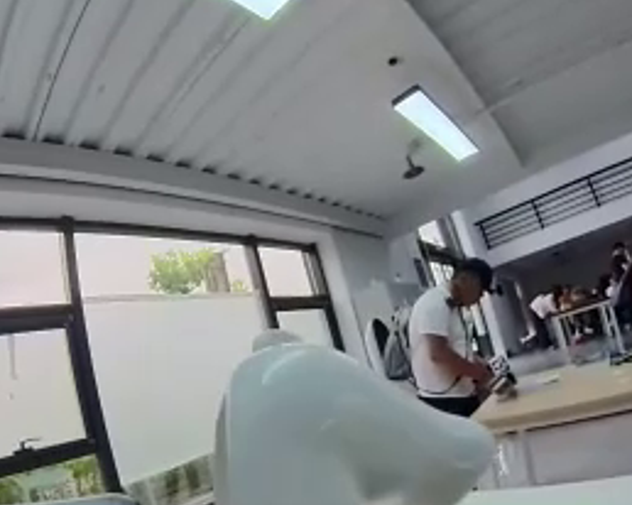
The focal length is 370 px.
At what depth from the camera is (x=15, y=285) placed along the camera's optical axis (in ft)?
6.18

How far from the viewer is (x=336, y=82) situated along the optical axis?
7.877ft

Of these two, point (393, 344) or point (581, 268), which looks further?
point (581, 268)

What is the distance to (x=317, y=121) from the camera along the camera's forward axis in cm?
273.6

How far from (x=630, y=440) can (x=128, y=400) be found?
11.541 feet

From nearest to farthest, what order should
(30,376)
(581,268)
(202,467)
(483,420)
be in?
(483,420), (30,376), (202,467), (581,268)

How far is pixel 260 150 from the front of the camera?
2.88 metres

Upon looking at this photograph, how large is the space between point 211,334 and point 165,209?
1.03 meters

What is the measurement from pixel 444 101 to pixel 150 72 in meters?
2.11

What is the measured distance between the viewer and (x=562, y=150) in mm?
3675

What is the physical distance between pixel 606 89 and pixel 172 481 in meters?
4.88

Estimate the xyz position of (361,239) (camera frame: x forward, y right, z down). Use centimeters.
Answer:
(458.0, 55.5, -17.3)

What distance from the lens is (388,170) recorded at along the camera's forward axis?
147.50 inches

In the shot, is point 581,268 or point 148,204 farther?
point 581,268

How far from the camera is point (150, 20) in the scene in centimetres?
159.9

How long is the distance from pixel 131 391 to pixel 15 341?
0.78 metres

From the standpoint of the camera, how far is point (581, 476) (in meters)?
1.73

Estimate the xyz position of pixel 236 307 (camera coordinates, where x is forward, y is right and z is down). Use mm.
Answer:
(3117, -688, 463)

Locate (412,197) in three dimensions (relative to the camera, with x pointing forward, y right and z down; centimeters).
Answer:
(455.5, 117.9, -69.5)

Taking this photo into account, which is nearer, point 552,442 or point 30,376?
point 30,376

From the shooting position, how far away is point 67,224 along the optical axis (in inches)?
89.05

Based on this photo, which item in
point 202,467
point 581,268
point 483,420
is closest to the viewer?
point 483,420

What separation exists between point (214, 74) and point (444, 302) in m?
1.77
